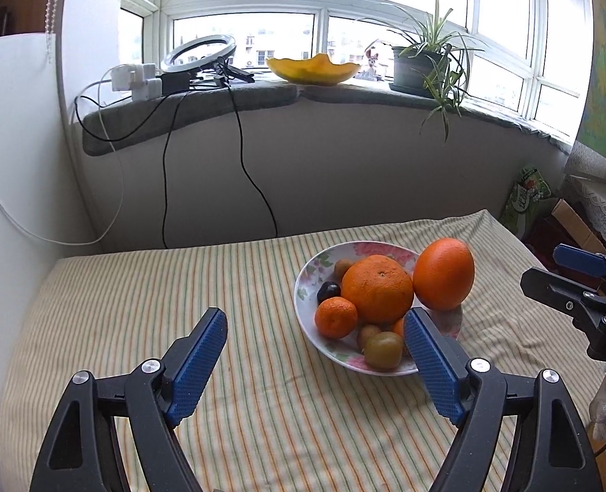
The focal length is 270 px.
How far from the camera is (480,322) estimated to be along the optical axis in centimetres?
26.4

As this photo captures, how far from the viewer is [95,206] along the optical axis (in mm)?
442

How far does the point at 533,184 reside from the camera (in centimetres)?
60.1

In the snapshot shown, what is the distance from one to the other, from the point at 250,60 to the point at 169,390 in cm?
129.5

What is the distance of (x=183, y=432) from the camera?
0.171 metres

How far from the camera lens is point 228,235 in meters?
0.567

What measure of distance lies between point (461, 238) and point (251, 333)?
0.354 metres

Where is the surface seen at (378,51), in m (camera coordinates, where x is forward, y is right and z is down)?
(0.973, 0.339, -0.895)

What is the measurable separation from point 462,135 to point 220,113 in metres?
0.546

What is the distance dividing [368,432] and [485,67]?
192.7cm

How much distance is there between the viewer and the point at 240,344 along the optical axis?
0.252 m

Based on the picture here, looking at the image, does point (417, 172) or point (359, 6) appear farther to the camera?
point (359, 6)

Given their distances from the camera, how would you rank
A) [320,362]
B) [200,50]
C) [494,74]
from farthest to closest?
[494,74] → [200,50] → [320,362]

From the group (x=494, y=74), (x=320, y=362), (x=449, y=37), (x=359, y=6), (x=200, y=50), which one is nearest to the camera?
(x=320, y=362)

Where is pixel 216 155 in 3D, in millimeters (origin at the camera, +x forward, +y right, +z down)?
(453, -157, -161)

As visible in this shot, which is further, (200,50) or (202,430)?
(200,50)

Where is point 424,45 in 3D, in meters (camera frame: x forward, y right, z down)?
(0.416, 0.255, -0.429)

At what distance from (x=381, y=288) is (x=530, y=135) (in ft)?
2.675

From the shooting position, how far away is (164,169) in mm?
434

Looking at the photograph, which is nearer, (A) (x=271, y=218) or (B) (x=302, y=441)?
(B) (x=302, y=441)

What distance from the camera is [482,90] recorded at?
1.244m

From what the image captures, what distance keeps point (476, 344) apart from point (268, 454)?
0.775 feet

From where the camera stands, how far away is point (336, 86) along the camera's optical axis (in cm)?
44.1
